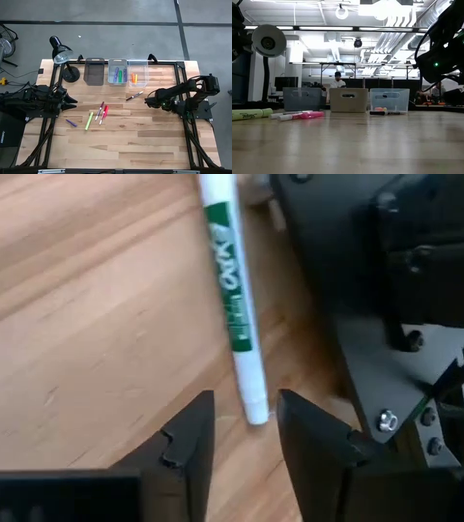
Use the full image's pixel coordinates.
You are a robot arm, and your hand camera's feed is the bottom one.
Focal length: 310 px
**Question:** Determine whether point (365, 383) is located at a distance greater than 20 cm from the camera.
**Answer:** no

**Question:** Would the dark metal bracket seen at (344, 290) be more than 9 cm from the camera in this shot?
**Answer:** yes

**Question:** please estimate depth for point (308, 505)
Use cm. No need to be exact. Number only.
**Answer:** 8

**Question:** Which is closer to the camera if you compare point (408, 396) and point (335, 413)?
**Answer:** point (408, 396)

**Question:** How far are the dark metal bracket seen at (344, 290) and point (62, 330) from each other, in cm? No need to be exact. Number only.
**Answer:** 10

**Question:** In three-dimensional space, how far apart are point (76, 467) and point (335, 413), in cm? No need to be exact. Number only.
**Answer:** 14

